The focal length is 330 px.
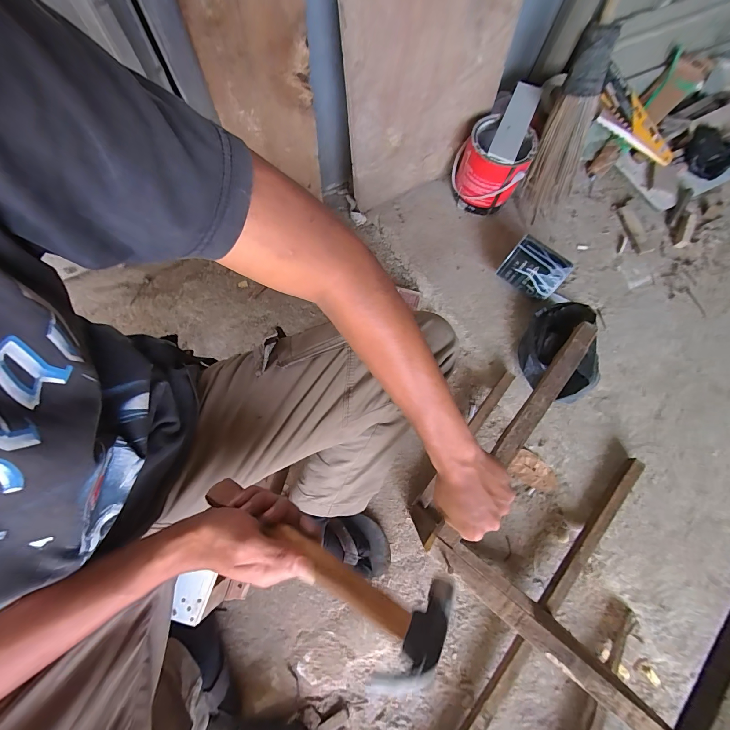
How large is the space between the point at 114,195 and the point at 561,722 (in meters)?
0.974

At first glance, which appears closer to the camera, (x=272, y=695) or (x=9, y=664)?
(x=9, y=664)

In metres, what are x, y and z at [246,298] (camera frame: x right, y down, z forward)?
(-0.296, -0.167, 0.815)

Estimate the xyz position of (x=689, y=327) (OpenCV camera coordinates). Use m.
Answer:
(0.776, -0.090, 0.777)

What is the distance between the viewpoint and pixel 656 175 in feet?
2.967

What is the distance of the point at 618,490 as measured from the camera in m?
0.641

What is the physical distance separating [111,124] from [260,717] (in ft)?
2.756

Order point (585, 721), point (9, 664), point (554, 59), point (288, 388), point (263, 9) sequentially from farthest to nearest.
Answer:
point (554, 59) > point (585, 721) > point (263, 9) > point (288, 388) > point (9, 664)

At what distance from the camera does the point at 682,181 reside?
0.891 metres

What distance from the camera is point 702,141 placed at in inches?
34.41

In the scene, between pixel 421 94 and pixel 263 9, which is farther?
pixel 421 94

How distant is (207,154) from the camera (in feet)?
0.617

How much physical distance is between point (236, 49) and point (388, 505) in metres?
0.869

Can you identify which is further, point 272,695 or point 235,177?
point 272,695

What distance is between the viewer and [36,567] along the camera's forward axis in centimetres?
23.7

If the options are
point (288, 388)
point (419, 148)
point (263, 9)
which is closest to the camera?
point (288, 388)

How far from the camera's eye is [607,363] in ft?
2.480

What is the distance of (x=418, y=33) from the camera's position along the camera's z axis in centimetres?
58.7

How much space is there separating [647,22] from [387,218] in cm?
80.4

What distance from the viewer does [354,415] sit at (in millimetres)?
437

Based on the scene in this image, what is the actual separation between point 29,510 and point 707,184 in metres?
1.474

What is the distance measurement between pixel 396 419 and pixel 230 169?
14.84 inches

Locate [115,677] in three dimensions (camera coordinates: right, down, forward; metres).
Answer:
(-0.243, 0.304, 0.317)
